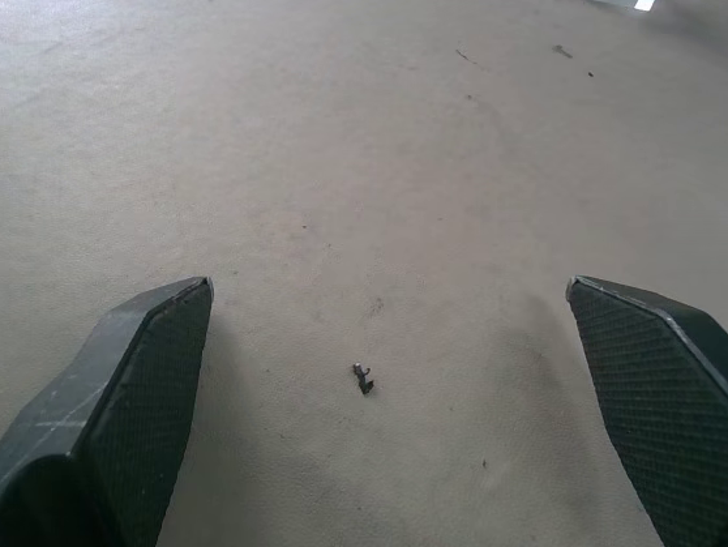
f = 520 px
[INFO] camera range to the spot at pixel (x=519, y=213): 13.3 centimeters.
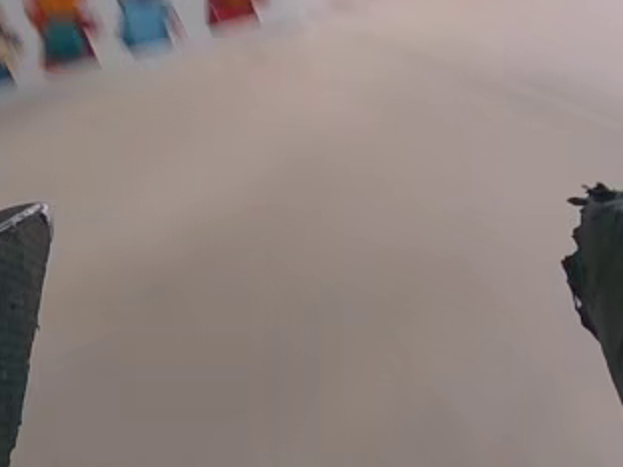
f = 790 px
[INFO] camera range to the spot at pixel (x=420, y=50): 32.7 centimeters.
